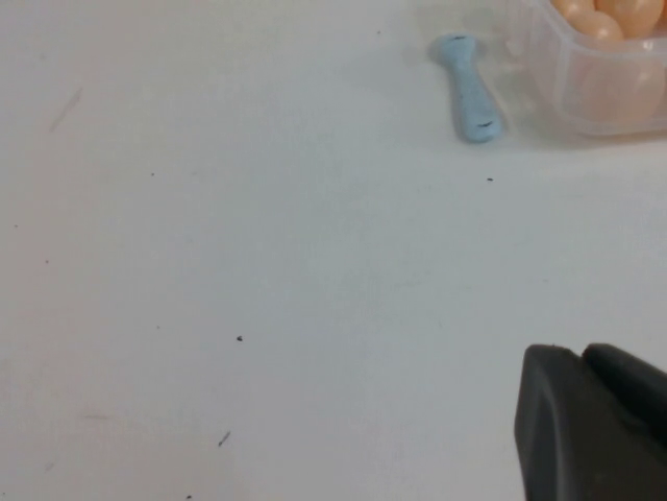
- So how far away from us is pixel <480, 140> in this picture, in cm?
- Roughly 41.1cm.
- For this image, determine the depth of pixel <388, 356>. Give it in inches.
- Roughly 11.3in.
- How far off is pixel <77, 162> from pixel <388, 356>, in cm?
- Roughly 29.2cm.
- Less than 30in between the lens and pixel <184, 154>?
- Yes.
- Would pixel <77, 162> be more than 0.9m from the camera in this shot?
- No.
